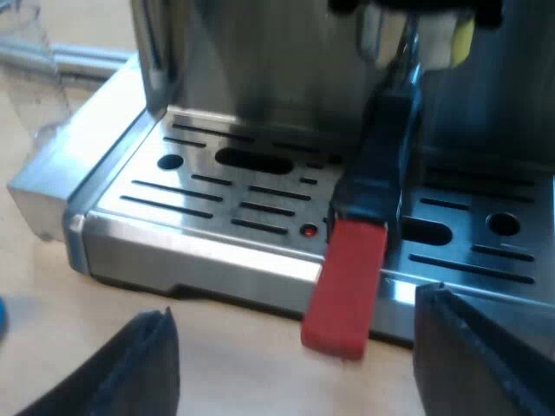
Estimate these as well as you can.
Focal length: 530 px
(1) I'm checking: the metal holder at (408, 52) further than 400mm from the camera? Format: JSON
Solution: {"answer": false}
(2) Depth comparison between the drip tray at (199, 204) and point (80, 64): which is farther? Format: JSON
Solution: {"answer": "point (80, 64)"}
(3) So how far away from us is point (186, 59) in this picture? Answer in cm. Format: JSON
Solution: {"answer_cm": 37.9}
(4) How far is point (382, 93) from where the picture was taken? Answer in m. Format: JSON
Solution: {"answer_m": 0.240}
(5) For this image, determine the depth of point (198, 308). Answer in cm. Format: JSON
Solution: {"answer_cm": 35.6}
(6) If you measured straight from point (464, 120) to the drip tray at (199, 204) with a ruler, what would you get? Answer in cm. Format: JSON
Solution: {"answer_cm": 18.0}
